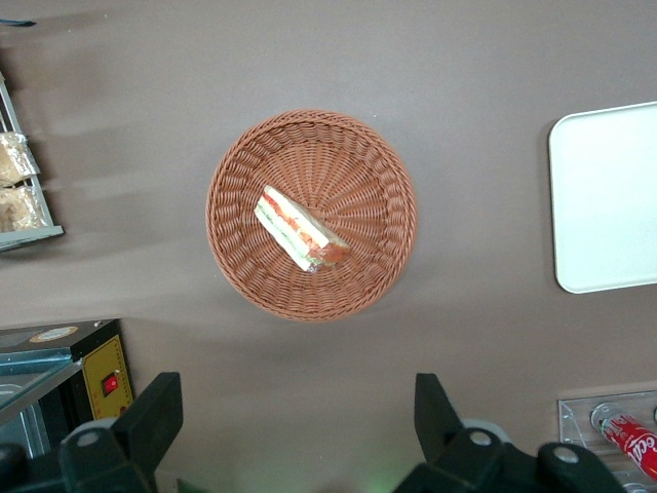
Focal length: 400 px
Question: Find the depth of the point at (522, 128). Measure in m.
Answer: Somewhere near 0.573 meters.

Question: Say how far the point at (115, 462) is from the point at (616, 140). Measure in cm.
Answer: Close to 69.5 centimeters.

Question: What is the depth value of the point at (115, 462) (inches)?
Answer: The camera is 3.7 inches from the point at (115, 462).

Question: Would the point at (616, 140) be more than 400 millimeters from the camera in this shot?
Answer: yep

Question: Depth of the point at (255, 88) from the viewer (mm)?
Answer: The camera is 575 millimeters from the point at (255, 88).

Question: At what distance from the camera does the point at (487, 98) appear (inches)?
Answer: It's about 22.3 inches away.

